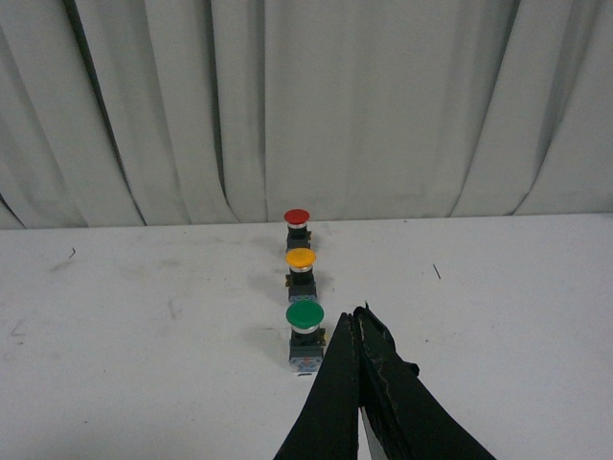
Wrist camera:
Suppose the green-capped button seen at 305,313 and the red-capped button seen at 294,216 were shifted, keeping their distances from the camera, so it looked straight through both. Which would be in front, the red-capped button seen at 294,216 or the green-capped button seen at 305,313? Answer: The green-capped button
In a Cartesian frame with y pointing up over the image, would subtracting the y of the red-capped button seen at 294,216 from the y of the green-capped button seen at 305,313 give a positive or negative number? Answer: Negative
